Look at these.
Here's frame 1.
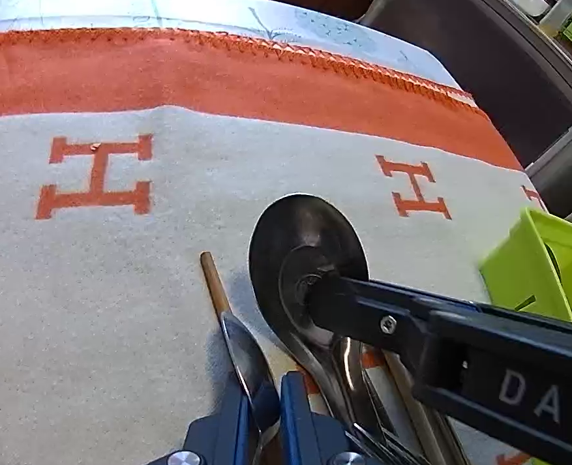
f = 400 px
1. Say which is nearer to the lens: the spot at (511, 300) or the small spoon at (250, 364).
the small spoon at (250, 364)
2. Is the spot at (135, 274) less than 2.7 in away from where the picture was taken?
nope
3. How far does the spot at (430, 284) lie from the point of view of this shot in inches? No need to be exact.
~8 in
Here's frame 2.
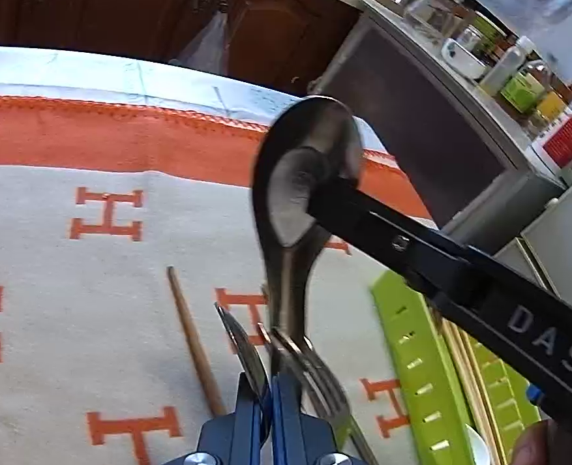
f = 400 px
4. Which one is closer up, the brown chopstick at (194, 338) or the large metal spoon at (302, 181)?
the large metal spoon
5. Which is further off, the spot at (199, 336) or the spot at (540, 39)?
the spot at (540, 39)
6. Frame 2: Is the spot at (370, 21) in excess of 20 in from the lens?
yep
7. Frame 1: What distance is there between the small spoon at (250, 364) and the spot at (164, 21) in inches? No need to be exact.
~10 in
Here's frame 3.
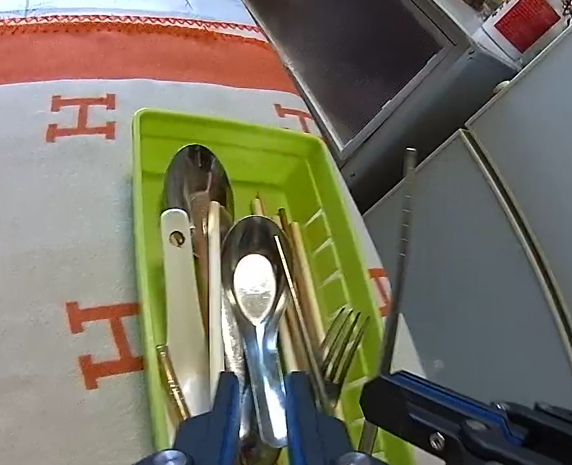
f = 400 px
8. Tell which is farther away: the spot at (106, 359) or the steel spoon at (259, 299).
the steel spoon at (259, 299)
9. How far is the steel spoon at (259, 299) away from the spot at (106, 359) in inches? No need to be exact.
~3 in
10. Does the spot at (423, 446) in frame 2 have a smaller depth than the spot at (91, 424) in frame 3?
nope
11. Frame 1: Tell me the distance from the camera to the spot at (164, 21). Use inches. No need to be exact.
~10 in
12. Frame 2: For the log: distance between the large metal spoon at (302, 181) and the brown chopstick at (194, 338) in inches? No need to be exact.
~5 in
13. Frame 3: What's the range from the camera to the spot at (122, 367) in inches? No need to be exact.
~7 in
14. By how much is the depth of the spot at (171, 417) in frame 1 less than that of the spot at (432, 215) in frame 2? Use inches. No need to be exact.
26 in
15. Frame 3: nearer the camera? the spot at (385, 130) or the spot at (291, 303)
the spot at (291, 303)
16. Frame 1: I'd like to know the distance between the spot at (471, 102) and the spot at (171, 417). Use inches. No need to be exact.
~16 in
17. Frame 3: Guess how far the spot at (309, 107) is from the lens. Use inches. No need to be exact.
~29 in
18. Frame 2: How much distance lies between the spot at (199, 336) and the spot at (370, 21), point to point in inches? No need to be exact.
~37 in
